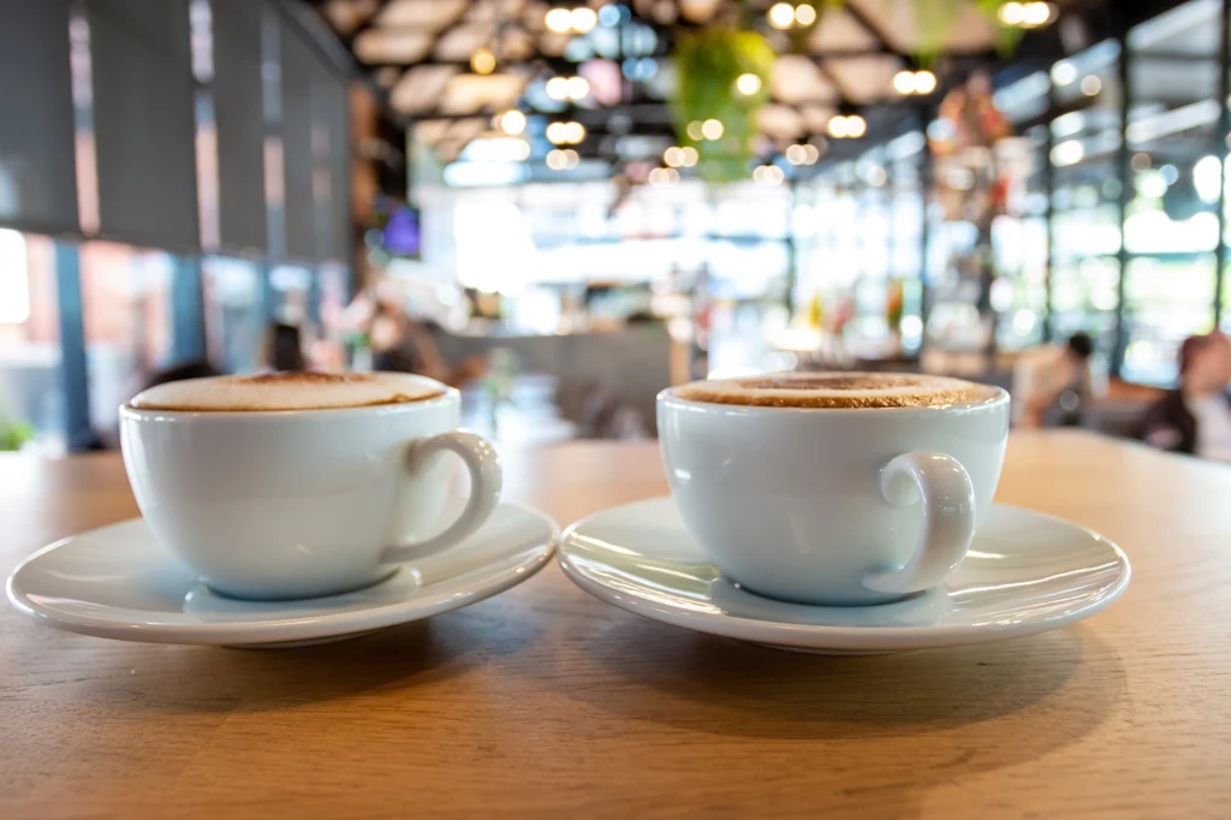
Along the camera's viewing axis, the white coffee cup located at (304, 492) is 33 centimetres out.
As far as I can tell, the cappuccino located at (838, 391) is 33 centimetres from the camera.
As the crow flies, the white saucer located at (968, 611) to the white coffee cup located at (304, 492) is 18 centimetres.
The picture puts the surface at (774, 415) at a depth of 32 centimetres.
As far as I can tell, the white saucer located at (968, 611) is 32 centimetres from the camera.
The estimated depth of the surface at (348, 558) from the camera is 34 centimetres.
The estimated distance from the cappuccino located at (838, 391) to the surface at (880, 421) is 2 centimetres.
From the viewpoint of this photo, the surface at (880, 421) is 31 centimetres away.
